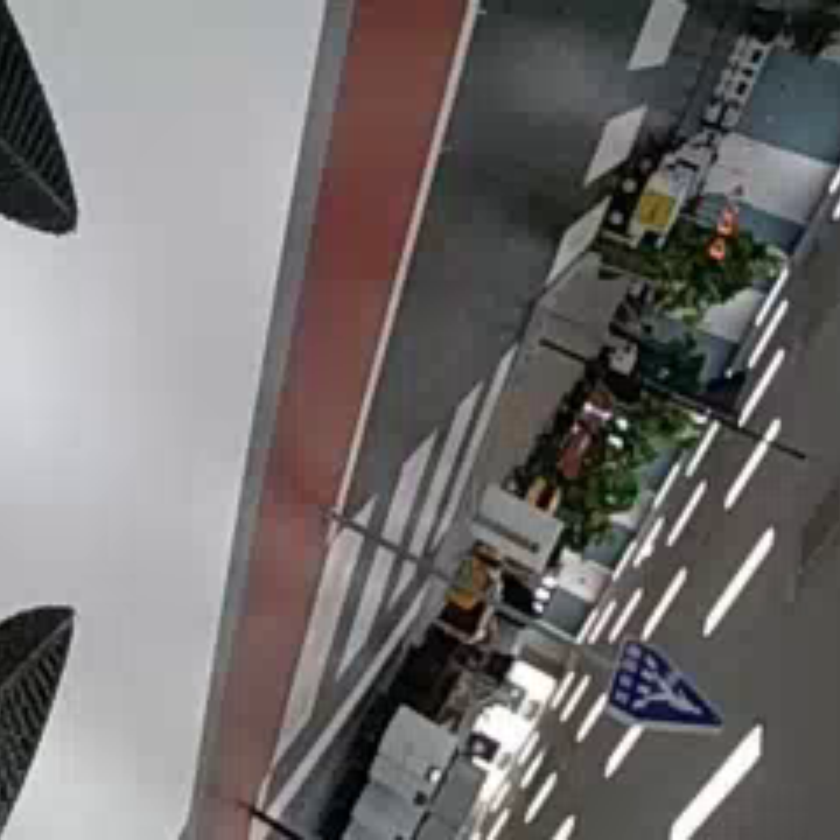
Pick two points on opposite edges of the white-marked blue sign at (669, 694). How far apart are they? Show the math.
Physical span ≈ 43.5 cm
Edges: (614, 676), (710, 708)
Span in the image = √((710 - 614)² + (708 - 676)²) = 101 px
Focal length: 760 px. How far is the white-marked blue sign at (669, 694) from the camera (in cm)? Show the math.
Distance = focal length × physical span / span in the image = 760 × 43.5 / 101 = 327.3 cm
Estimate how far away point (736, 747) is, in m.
5.249
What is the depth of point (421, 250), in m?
3.383
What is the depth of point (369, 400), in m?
3.635
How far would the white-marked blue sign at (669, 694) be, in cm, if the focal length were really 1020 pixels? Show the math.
Distance = focal length × physical span / span in the image = 1020 × 43.5 / 101 = 439.3 cm
